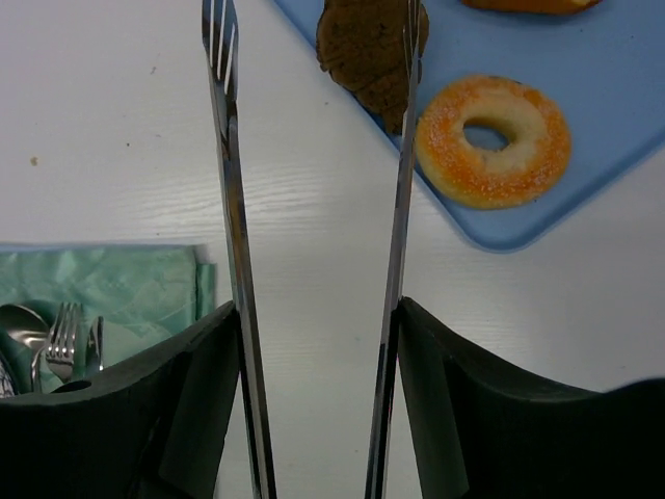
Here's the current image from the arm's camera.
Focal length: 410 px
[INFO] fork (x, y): (64, 338)
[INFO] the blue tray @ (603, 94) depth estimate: 27 cm
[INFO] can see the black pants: no
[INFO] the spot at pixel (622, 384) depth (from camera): 29 cm
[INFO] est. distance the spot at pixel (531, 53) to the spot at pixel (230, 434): 37 cm
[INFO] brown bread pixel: (364, 47)
